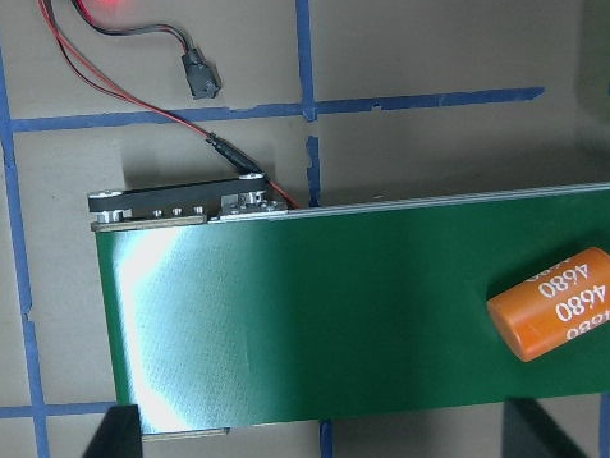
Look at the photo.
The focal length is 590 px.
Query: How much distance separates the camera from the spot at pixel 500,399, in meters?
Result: The camera is 0.446 m from the spot at pixel 500,399.
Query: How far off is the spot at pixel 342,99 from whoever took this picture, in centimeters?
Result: Roughly 46.7 cm from the viewpoint.
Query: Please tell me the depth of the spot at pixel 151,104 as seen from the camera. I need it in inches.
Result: Close to 18.0 in.
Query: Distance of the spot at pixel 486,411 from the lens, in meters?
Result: Approximately 0.527 m.
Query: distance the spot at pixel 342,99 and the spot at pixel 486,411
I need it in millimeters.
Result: Estimated: 295 mm.
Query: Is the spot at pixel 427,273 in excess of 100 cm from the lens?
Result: No.
